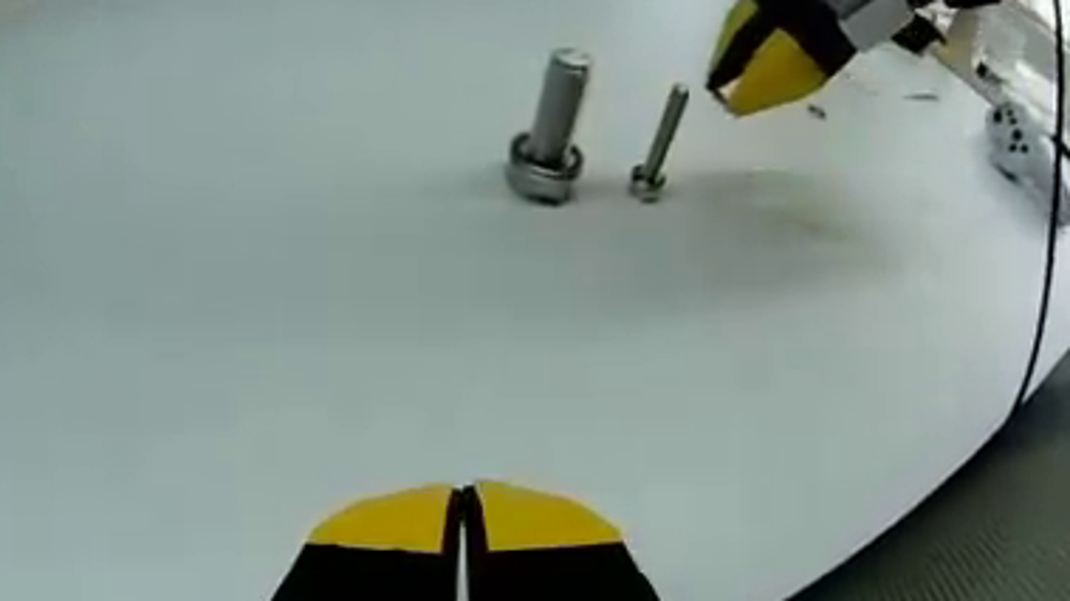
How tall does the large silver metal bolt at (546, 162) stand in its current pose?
It stands 68 millimeters high.
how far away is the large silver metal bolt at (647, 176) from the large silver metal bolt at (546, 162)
~56 millimeters
